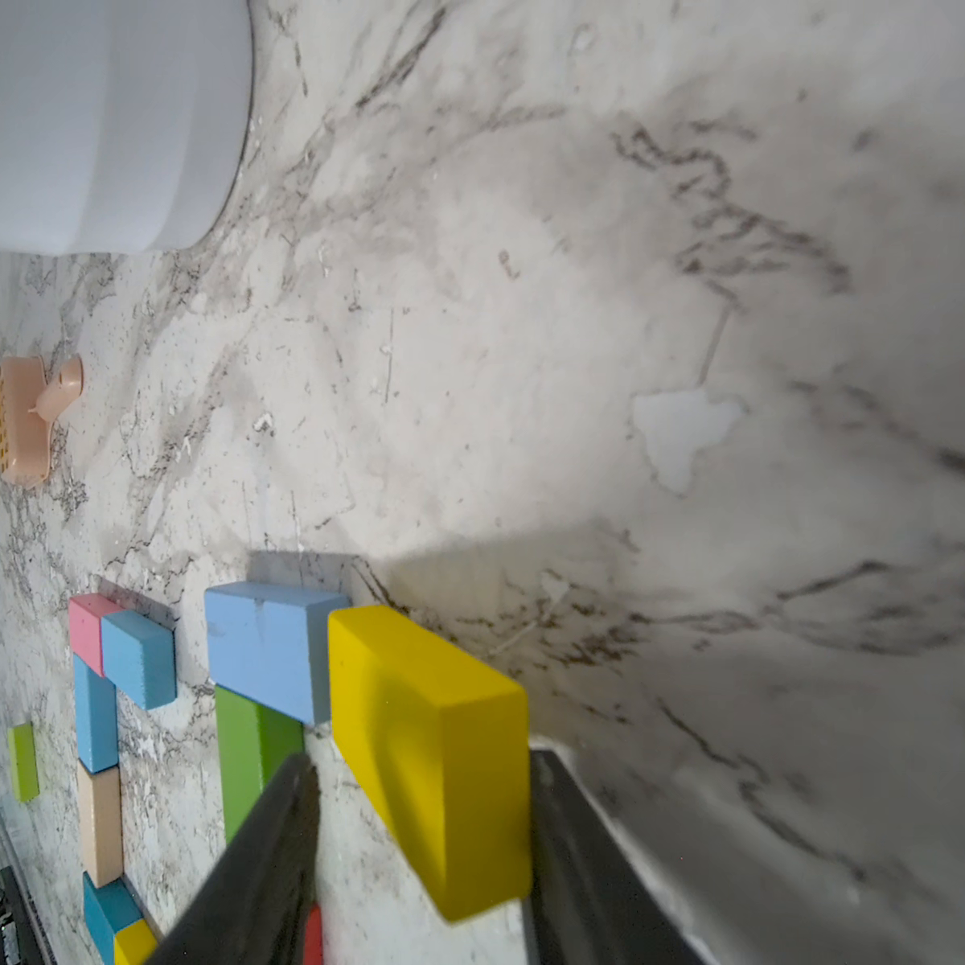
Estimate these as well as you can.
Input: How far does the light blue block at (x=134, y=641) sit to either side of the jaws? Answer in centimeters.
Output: left: 11.8 cm
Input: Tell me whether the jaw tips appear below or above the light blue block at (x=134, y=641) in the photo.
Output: below
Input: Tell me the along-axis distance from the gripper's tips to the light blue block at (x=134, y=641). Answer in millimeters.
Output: ~116 mm
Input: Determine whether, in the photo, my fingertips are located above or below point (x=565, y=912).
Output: above
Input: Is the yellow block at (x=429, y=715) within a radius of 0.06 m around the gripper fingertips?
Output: yes
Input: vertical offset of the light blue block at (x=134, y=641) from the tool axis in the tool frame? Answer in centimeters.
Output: down: 7.5 cm
